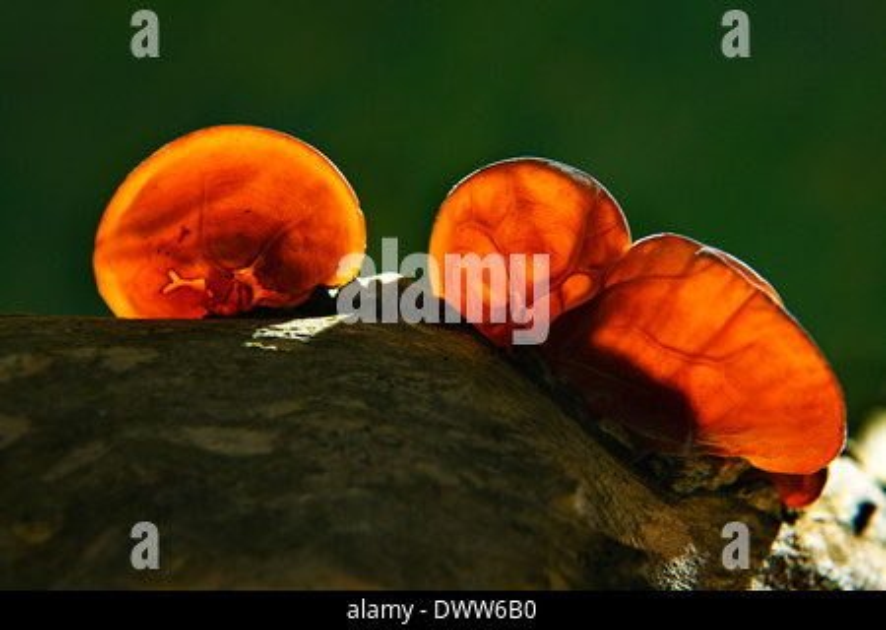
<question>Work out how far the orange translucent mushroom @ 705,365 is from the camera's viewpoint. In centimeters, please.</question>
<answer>17.0 centimeters</answer>
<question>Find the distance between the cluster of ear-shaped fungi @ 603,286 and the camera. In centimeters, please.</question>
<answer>18.2 centimeters</answer>
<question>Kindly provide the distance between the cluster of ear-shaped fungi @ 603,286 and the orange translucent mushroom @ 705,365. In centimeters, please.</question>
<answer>2.3 centimeters</answer>
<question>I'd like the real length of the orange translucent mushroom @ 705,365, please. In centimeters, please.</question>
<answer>4.9 centimeters</answer>
